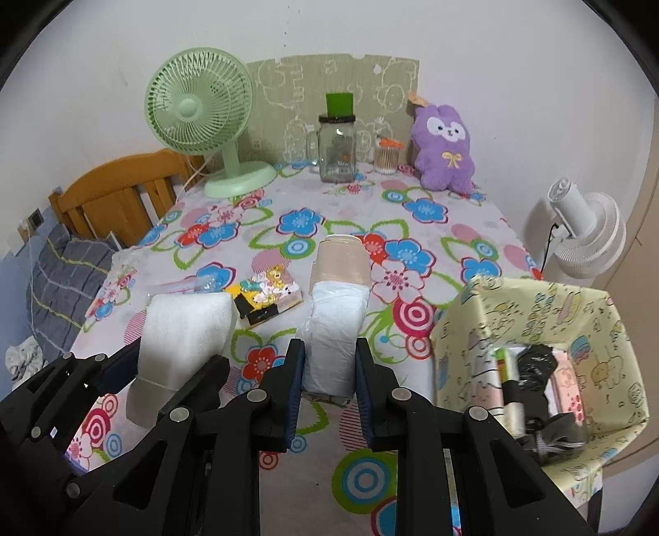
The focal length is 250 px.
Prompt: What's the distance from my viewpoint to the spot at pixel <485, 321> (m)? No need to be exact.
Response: 0.13

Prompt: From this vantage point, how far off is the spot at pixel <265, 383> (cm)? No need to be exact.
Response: 9

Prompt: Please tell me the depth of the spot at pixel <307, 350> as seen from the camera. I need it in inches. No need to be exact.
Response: 4

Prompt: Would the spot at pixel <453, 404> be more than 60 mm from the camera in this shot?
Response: yes

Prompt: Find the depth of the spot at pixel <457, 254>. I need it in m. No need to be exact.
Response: 0.32

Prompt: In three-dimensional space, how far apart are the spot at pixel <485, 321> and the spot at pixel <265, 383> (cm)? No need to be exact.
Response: 13

